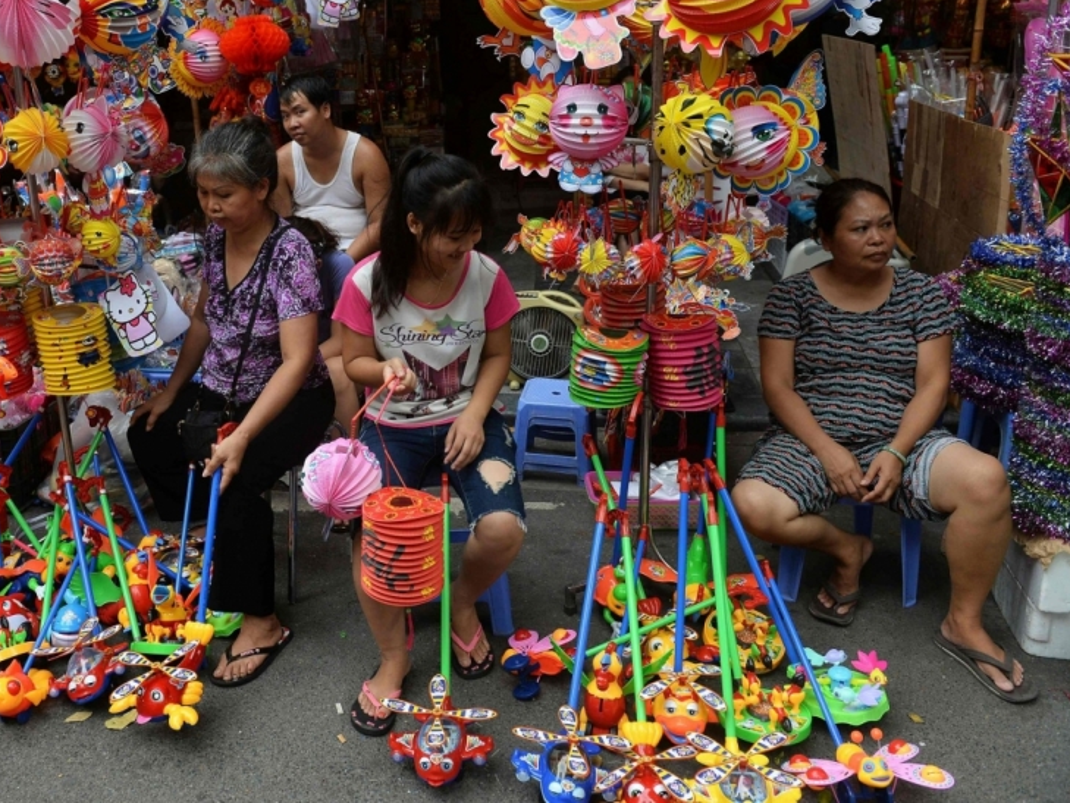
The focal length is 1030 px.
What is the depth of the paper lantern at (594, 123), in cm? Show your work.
Edges: (549, 123), (629, 123)
True size ≈ 17.5 cm
Size in the image = 629 - 549 = 80 px
Distance = focal length · true size / size in the image = 1030 · 17.5 / 80 = 225.3 cm
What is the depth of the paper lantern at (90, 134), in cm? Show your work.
Edges: (93, 97), (93, 173)
True size ≈ 19.9 cm
Size in the image = 173 - 97 = 76 px
Distance = focal length · true size / size in the image = 1030 · 19.9 / 76 = 269.7 cm
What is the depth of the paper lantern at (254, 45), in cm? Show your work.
Edges: (277, 23), (235, 71)
True size ≈ 24.3 cm
Size in the image = √((277 - 235)² + (71 - 23)²) = 64 px
Distance = focal length · true size / size in the image = 1030 · 24.3 / 64 = 391.1 cm
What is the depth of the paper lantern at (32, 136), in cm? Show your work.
Edges: (34, 106), (34, 174)
True size ≈ 17.0 cm
Size in the image = 174 - 106 = 68 px
Distance = focal length · true size / size in the image = 1030 · 17.0 / 68 = 257.5 cm
